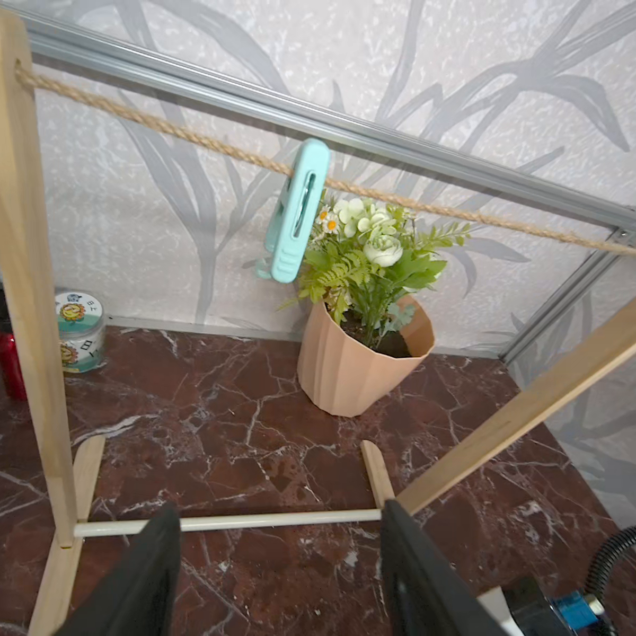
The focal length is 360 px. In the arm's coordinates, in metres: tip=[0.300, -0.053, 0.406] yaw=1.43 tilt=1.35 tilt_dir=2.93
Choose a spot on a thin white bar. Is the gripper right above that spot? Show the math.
Thin white bar: pixel (270, 520)
Going straight down, the gripper lands: below the picture
Offset right in the picture ≈ 0.101 m
Offset up in the picture ≈ 0.150 m
Picture right, in the arm's axes = (cos(yaw), sin(yaw)) = (cos(1.43), sin(1.43)) = (0.140, 0.990)
Picture up, in the arm's axes = (-sin(yaw), cos(yaw)) = (-0.990, 0.140)
Move = offset right × picture right + offset up × picture up = 0.101 × (0.140, 0.990) + 0.150 × (-0.990, 0.140) = (-0.134, 0.121) m
Goal = tip + move = (0.300, -0.053) + (-0.134, 0.121) = (0.166, 0.068) m
Length of the move = √((-0.134)² + 0.121²) = 0.181 m
Lined up (within 0.02 m)? 0.181 ≥ 0.02, so no
